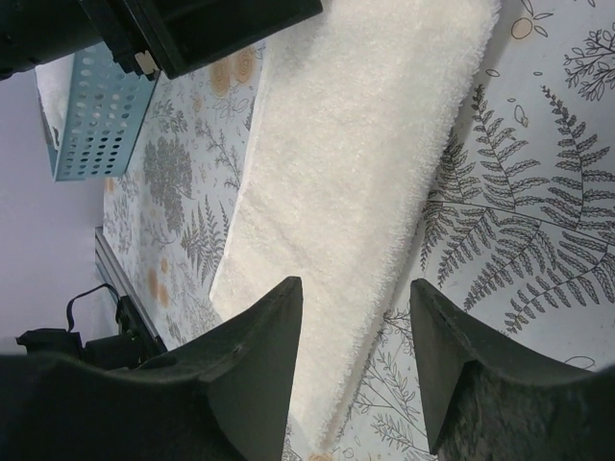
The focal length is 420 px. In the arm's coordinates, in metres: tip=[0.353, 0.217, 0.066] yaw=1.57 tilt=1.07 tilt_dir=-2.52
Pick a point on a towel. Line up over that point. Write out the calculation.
Towel: pixel (369, 67)
Where the gripper would land: (458, 264)
Offset right in the picture: about -0.058 m
Offset up in the picture: about 0.101 m
Picture right, in the arm's axes = (cos(yaw), sin(yaw)) = (cos(1.57), sin(1.57)) = (0.001, 1.000)
Picture up, in the arm's axes = (-sin(yaw), cos(yaw)) = (-1.000, 0.001)
Move = offset right * picture right + offset up * picture up = -0.058 * (0.001, 1.000) + 0.101 * (-1.000, 0.001) = (-0.101, -0.058) m
Target = tip + move = (0.353, 0.217) + (-0.101, -0.058) = (0.252, 0.159) m
Distance to move = sqrt((-0.101)^2 + (-0.058)^2) = 0.116 m
Lined up before moving (within 0.02 m)? 0.116 >= 0.02, so no
